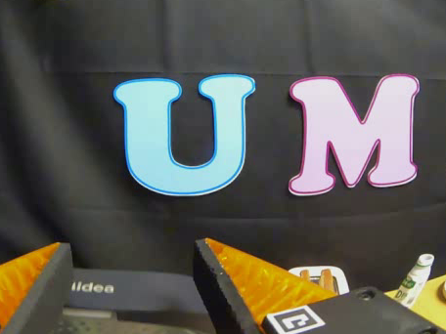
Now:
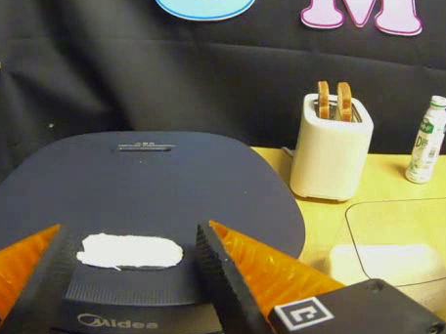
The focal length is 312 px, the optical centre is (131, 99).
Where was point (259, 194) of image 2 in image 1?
out of view
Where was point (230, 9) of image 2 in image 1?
[211, 183]
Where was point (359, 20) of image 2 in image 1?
[351, 181]
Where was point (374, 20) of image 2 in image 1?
[367, 176]
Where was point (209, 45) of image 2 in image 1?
[187, 219]
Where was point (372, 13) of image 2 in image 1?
[365, 170]
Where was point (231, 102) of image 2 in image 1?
hidden
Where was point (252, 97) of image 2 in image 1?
hidden
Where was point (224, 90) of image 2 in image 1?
hidden
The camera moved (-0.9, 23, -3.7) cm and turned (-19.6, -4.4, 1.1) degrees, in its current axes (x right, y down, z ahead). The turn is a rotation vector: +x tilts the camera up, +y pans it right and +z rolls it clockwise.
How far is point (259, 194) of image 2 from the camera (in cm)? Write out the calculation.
Same point in image 1: out of view, so can't triangulate
Estimated depth ≈ 19.9 cm
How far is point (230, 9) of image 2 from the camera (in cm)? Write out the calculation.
Same point in image 1: (211, 183)
Lens distortion: too large to triangulate
Estimated depth ≈ 72.4 cm
